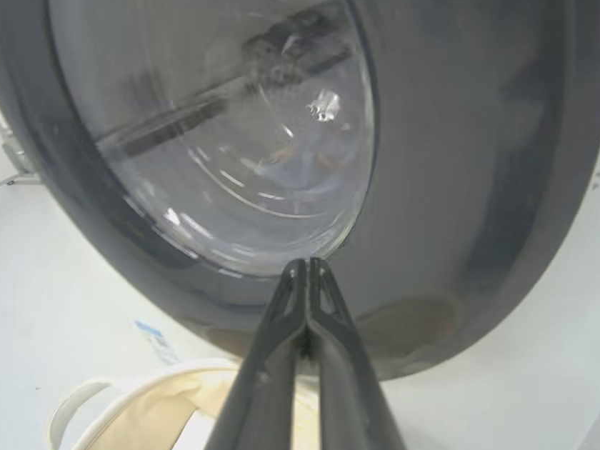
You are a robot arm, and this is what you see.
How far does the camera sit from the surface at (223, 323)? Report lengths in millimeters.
Approximately 350 millimeters.
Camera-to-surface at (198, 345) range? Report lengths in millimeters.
Approximately 499 millimeters.
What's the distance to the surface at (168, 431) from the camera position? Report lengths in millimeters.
Approximately 436 millimeters.
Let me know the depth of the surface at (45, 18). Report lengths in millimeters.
Approximately 280 millimeters.
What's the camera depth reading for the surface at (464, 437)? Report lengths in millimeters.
Approximately 316 millimeters.
